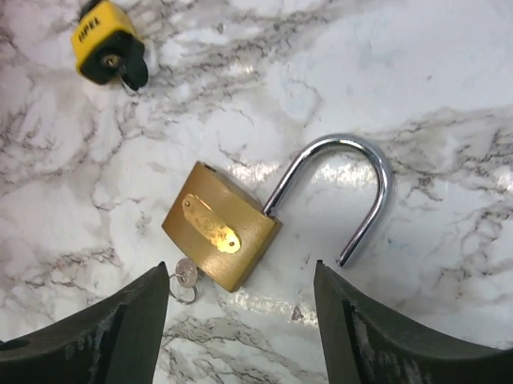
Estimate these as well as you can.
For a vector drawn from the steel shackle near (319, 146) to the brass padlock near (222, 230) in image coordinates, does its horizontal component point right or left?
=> left
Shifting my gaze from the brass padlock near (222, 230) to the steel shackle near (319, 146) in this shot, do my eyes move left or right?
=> right
